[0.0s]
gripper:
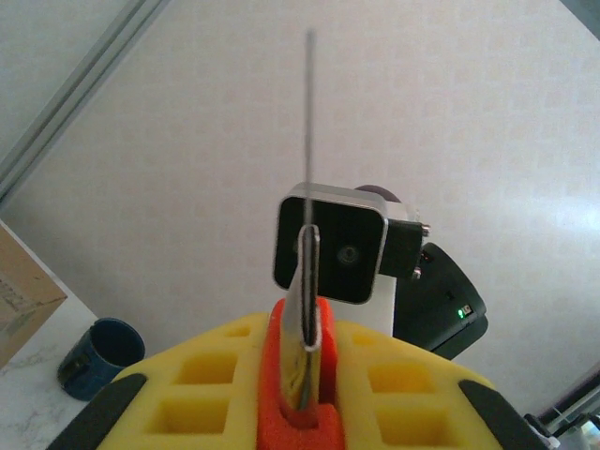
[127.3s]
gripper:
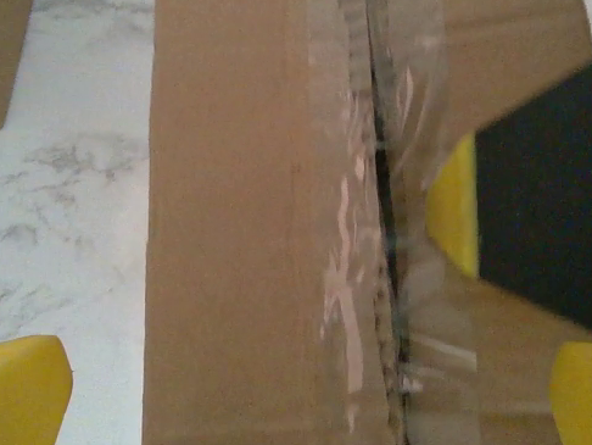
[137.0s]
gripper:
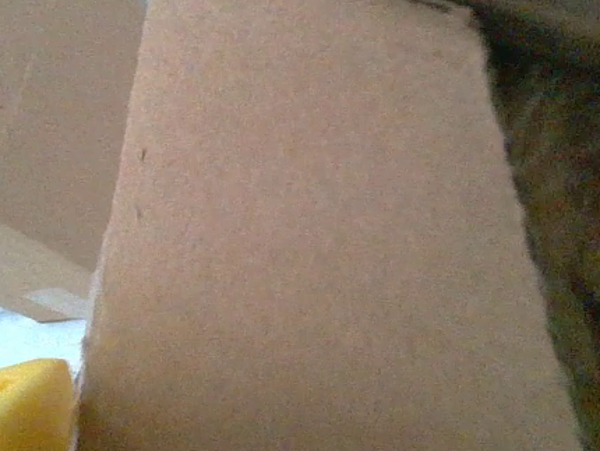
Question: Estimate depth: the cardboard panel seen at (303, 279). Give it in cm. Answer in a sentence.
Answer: From the lens, the cardboard panel seen at (303, 279) is about 7.3cm away.

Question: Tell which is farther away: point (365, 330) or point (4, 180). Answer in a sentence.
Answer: Looking at point (365, 330) and point (4, 180), the one further back is point (4, 180).

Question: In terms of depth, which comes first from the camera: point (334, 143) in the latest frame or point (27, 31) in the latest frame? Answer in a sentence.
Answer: Of point (27, 31) in the latest frame and point (334, 143) in the latest frame, the one nearer the lens is point (334, 143) in the latest frame.

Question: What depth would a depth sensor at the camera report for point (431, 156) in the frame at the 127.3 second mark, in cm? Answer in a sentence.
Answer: In camera coordinates, point (431, 156) in the frame at the 127.3 second mark has a depth of 14.4cm.

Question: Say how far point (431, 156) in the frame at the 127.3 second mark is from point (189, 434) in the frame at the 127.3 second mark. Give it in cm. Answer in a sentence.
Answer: Point (189, 434) in the frame at the 127.3 second mark lies at a distance from point (431, 156) in the frame at the 127.3 second mark of about 10.4cm.

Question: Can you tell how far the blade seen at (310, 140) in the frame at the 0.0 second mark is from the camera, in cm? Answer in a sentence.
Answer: Along the camera's viewing axis, the blade seen at (310, 140) in the frame at the 0.0 second mark is 65.6cm out.

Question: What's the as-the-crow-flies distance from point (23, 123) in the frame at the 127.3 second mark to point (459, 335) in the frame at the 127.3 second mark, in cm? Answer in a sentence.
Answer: In the real scene, point (23, 123) in the frame at the 127.3 second mark and point (459, 335) in the frame at the 127.3 second mark are separated by 32.8cm, point to point.

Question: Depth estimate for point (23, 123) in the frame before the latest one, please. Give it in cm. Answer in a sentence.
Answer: The camera is separated from point (23, 123) in the frame before the latest one by 33.5cm.

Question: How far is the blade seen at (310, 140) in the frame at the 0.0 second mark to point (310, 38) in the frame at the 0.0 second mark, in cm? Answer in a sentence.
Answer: The actual distance between the blade seen at (310, 140) in the frame at the 0.0 second mark and point (310, 38) in the frame at the 0.0 second mark is close to 17.6cm.

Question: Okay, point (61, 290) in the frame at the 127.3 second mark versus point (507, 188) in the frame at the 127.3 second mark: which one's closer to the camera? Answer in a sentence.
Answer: Of the two, point (61, 290) in the frame at the 127.3 second mark and point (507, 188) in the frame at the 127.3 second mark, the one nearest the camera is point (507, 188) in the frame at the 127.3 second mark.

